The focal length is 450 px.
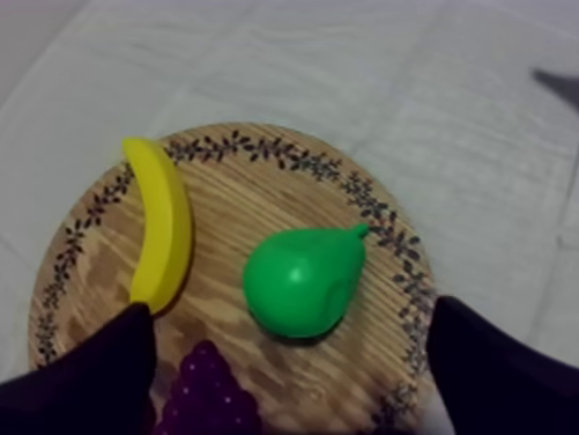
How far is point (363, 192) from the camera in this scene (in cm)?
33.1

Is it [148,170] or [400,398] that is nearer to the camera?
[400,398]

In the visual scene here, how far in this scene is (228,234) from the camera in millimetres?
347

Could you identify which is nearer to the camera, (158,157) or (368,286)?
(368,286)

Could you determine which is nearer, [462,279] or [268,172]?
[462,279]

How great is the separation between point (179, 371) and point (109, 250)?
130mm

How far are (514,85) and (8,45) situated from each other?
1.814 feet

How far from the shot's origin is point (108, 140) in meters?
0.404

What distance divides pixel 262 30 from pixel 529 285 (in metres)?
0.343

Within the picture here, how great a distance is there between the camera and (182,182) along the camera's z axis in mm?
340

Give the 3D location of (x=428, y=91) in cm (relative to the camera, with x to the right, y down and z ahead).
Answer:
(12.4, -11.2, 37.5)

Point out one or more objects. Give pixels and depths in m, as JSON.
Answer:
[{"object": "round wooden board", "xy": [245, 174], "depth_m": 0.359}, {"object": "green pear", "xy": [304, 282], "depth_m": 0.262}, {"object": "banana", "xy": [164, 237], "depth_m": 0.312}]

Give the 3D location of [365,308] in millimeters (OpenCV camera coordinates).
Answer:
(53, 63, 305)

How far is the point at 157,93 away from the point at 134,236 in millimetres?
152

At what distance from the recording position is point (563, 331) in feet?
0.913

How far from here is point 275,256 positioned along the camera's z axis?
0.271m

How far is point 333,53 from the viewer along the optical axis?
0.405 metres

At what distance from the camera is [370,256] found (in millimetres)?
316
